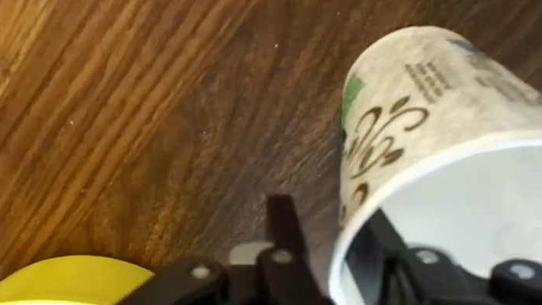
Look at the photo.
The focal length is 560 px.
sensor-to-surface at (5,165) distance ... 0.263 m
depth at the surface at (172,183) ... 0.274 m
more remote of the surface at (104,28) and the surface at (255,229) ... The surface at (255,229)
